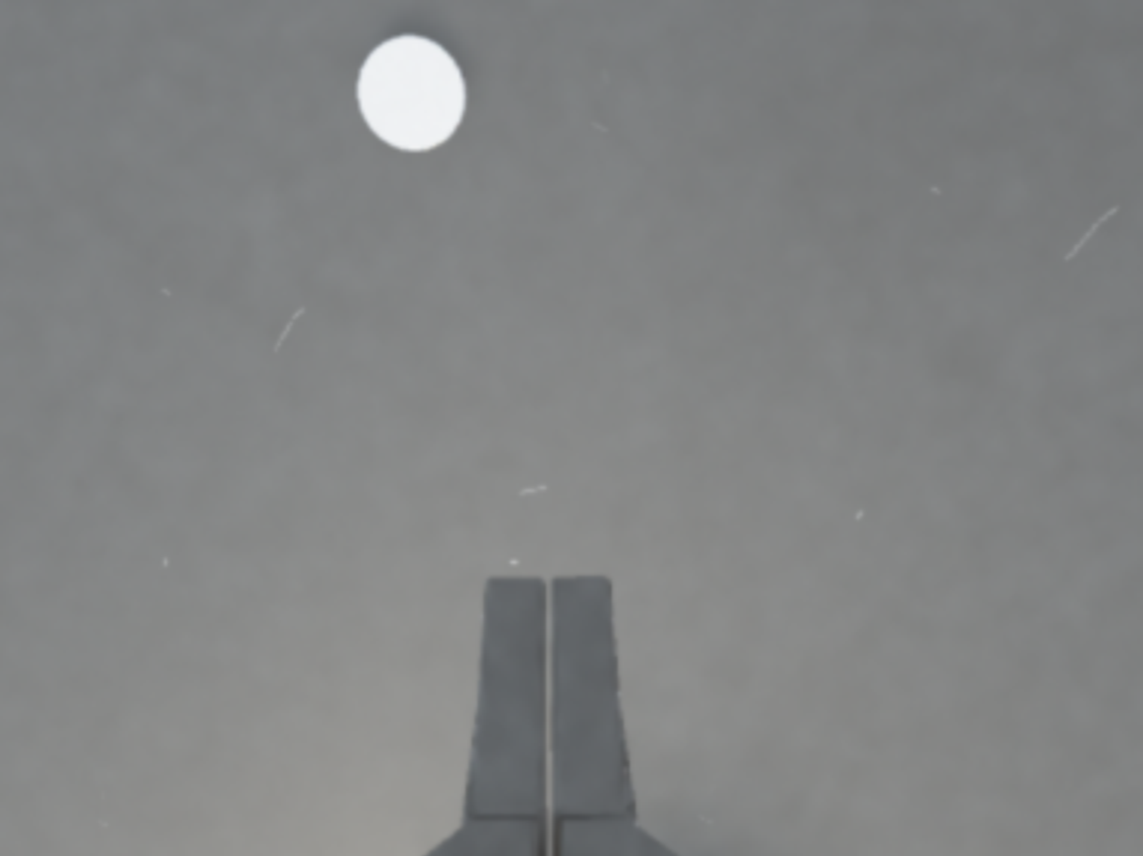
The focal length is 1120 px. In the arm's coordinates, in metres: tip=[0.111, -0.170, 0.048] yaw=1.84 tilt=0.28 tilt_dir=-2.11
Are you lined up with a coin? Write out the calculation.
Coin: pixel (413, 93)
Spot straight below the gripper: (615, 454)
Offset right in the picture: about -0.041 m
Offset up in the picture: about 0.074 m
Picture right, in the arm's axes = (cos(yaw), sin(yaw)) = (cos(1.84), sin(1.84)) = (-0.266, 0.964)
Picture up, in the arm's axes = (-sin(yaw), cos(yaw)) = (-0.964, -0.266)
Move = offset right * picture right + offset up * picture up = -0.041 * (-0.266, 0.964) + 0.074 * (-0.964, -0.266) = (-0.060, -0.059) m
Target = tip + move = (0.111, -0.170) + (-0.060, -0.059) = (0.051, -0.229) m
Length of the move = sqrt((-0.060)^2 + (-0.059)^2) = 0.084 m
Lined up (within 0.02 m)? 0.084 >= 0.02, so no
